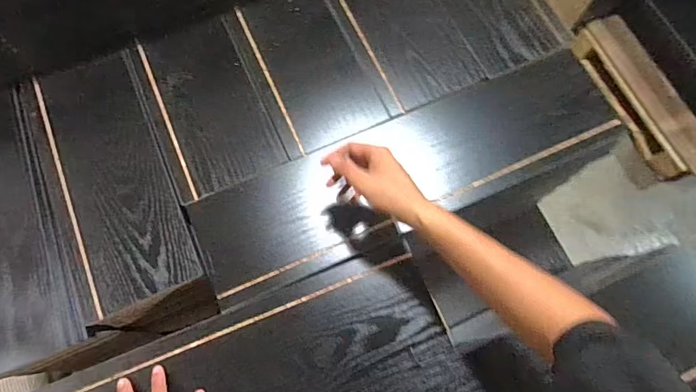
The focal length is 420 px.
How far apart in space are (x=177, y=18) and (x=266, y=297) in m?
0.506

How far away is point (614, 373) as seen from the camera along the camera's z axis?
1.123 feet

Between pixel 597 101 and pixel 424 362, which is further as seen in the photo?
pixel 597 101

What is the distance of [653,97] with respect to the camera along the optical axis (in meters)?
1.373

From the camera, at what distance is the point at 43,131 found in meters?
0.677

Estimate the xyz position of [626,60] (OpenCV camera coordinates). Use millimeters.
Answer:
(922, -451, 1394)

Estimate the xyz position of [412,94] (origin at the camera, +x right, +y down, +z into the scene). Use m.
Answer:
(0.106, -0.168, 0.695)

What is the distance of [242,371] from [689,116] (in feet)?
4.874

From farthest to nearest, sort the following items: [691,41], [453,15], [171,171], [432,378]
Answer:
[691,41]
[453,15]
[171,171]
[432,378]

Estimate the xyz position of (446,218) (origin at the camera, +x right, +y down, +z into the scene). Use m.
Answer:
(0.111, 0.025, 0.475)

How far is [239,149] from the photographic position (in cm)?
67.5

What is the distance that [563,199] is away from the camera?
4.504 ft

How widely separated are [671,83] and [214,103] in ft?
4.668

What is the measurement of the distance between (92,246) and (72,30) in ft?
1.154

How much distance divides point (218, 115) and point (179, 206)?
162 mm

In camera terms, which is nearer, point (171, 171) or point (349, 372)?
point (349, 372)

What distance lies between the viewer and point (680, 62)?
4.256ft

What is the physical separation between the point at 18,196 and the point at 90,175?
0.107 meters

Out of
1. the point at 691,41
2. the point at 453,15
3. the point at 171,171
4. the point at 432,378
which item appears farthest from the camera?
the point at 691,41

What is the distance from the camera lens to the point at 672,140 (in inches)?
53.08

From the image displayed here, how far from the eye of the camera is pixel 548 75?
2.265 feet

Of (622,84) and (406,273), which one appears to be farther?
(622,84)

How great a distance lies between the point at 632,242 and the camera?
1437 mm
